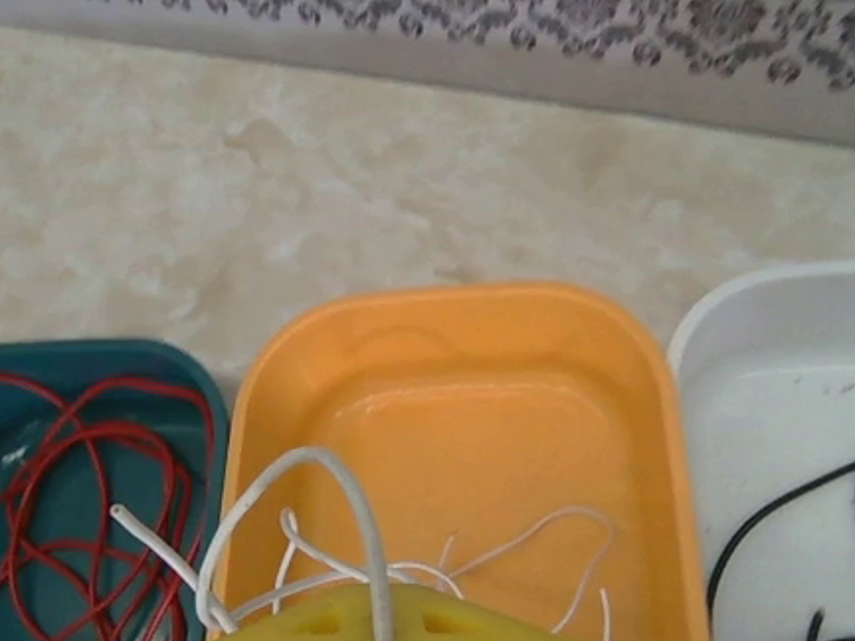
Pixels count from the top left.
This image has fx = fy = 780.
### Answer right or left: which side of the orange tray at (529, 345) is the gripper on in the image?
Left.

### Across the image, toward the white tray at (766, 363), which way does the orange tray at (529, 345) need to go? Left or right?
Right.

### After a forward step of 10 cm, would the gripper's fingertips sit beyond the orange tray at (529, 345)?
No.

